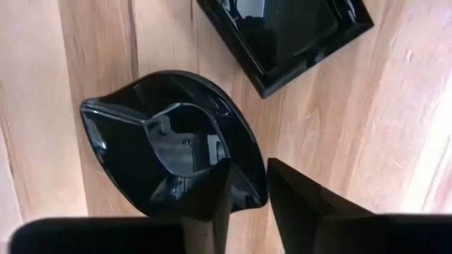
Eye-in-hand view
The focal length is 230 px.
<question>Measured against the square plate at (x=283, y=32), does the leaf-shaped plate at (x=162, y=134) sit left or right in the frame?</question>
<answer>left</answer>
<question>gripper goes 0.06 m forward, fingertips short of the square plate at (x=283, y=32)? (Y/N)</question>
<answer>N</answer>
